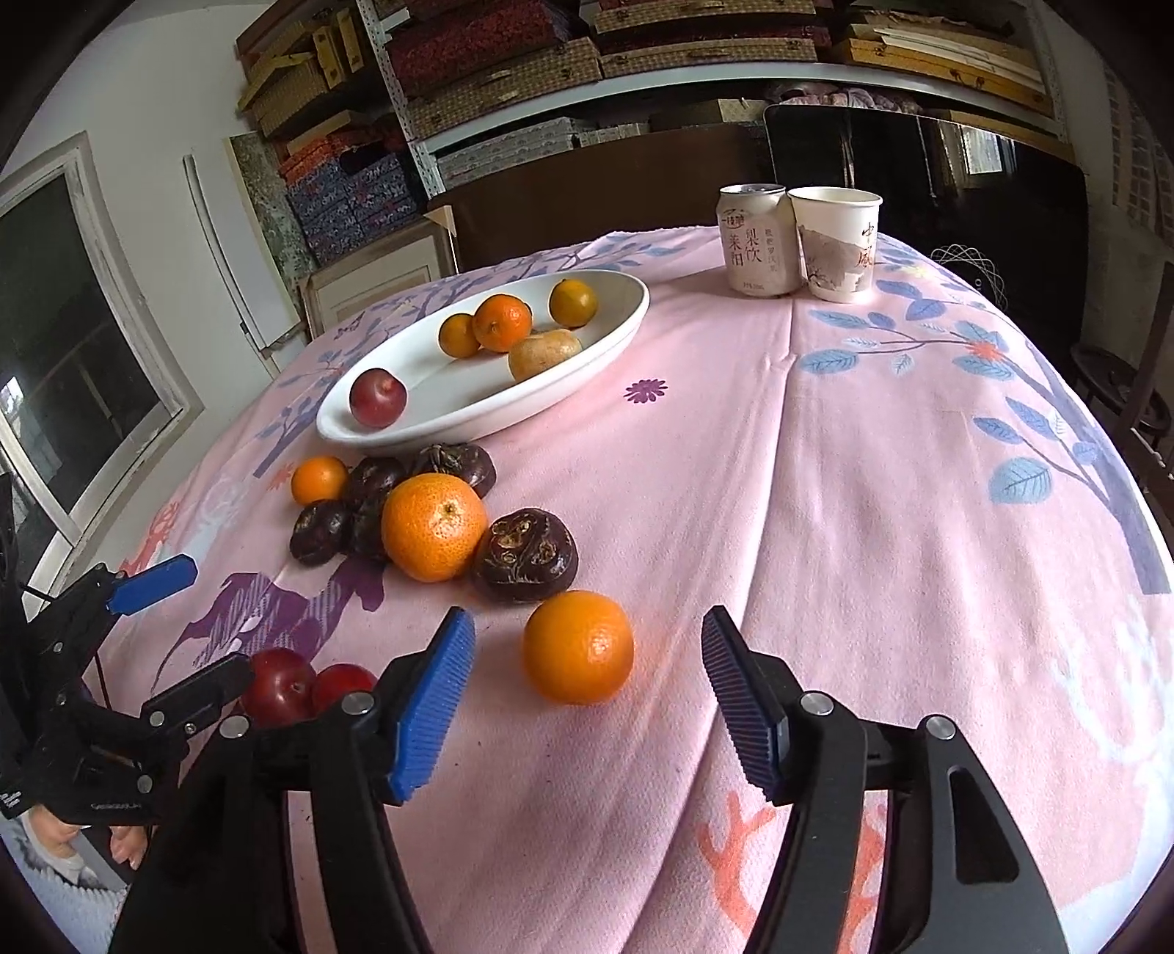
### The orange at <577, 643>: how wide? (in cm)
Approximately 3 cm.

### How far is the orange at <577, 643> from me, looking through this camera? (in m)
Approximately 0.13 m.

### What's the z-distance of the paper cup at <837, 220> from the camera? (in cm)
Approximately 23 cm.

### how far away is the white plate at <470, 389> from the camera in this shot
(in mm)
Approximately 301 mm.

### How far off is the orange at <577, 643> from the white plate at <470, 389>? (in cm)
Approximately 23 cm.

